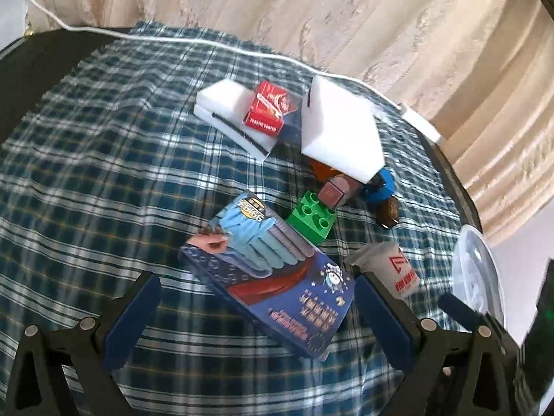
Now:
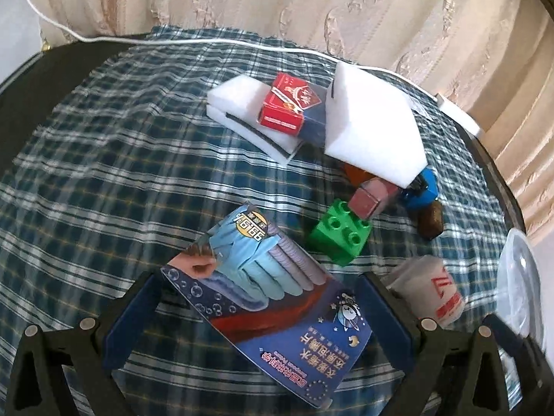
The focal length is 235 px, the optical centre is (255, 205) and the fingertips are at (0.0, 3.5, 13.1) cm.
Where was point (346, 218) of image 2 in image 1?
[316, 207]
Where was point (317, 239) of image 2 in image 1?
[293, 223]
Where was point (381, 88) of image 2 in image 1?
[349, 101]
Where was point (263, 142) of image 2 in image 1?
[244, 140]
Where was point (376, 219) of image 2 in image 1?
[339, 210]
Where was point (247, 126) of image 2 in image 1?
[231, 125]
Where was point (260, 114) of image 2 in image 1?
[246, 116]
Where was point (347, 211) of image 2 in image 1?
[317, 201]
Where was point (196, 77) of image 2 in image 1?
[181, 76]
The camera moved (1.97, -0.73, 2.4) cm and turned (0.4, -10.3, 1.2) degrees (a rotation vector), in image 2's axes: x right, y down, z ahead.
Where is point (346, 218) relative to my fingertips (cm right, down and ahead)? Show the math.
In image 1: (316, 207)
Lens distortion: too large to triangulate
Depth by eye ≈ 14.0 cm
Right of the camera ≈ 5.7 cm
Down from the camera ≈ 0.8 cm
Offset = (right, down, depth) - fingertips = (5.7, 0.8, 14.0) - (0.0, 3.5, 13.1) = (5.7, -2.7, 0.9) cm
Between the fingers? no
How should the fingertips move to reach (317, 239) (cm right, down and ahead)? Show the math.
In image 1: (293, 223)
Lens distortion: too large to triangulate
Depth by eye ≈ 14.0 cm
Right of the camera = (x - centre x) * depth / focal length = (317 - 255) * 14.0 / 235 = 3.7 cm
Down from the camera = (y - centre y) * depth / focal length = (239 - 205) * 14.0 / 235 = 2.0 cm
Offset = (right, down, depth) - fingertips = (3.7, 2.0, 14.0) - (0.0, 3.5, 13.1) = (3.7, -1.5, 0.9) cm
Between the fingers? maybe
